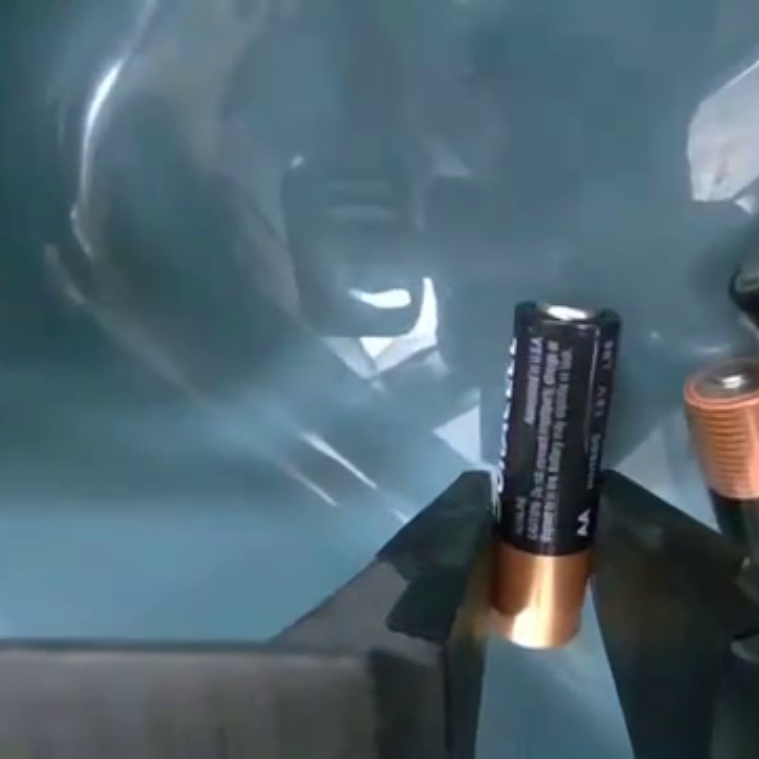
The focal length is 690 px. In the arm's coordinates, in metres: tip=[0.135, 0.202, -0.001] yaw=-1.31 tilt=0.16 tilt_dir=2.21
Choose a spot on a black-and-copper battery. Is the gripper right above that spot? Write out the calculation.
Black-and-copper battery: at (559, 424)
Where the gripper would land: (548, 504)
Offset right in the picture ≈ 0.002 m
Offset up in the picture ≈ 0.021 m
Picture right, in the arm's axes = (cos(yaw), sin(yaw)) = (cos(-1.31), sin(-1.31)) = (0.258, -0.966)
Picture up, in the arm's axes = (-sin(yaw), cos(yaw)) = (0.966, 0.258)
Move = offset right * picture right + offset up * picture up = 0.002 * (0.258, -0.966) + 0.021 * (0.966, 0.258) = (0.021, 0.003) m
New position = tip + move = (0.135, 0.202) + (0.021, 0.003) = (0.156, 0.205) m
Distance to move = sqrt(0.021^2 + 0.003^2) = 0.021 m
Lined up (within 0.02 m)? 0.021 >= 0.02, so no
